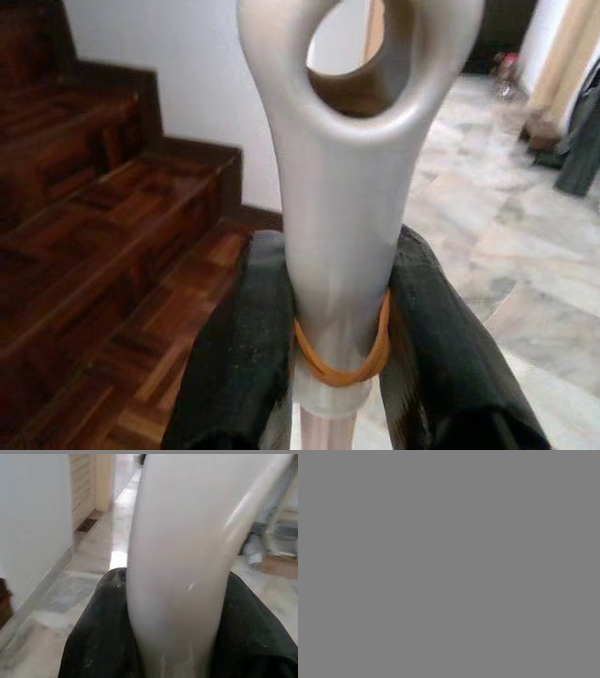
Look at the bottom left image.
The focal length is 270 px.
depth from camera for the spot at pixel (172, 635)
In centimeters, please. 6cm
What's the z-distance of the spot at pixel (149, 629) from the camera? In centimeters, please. 6cm
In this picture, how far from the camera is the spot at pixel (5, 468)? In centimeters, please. 82cm
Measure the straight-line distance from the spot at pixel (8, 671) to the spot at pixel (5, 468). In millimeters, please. 660mm
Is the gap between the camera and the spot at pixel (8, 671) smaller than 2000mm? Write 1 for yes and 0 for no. 1
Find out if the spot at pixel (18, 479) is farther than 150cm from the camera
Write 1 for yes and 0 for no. 0
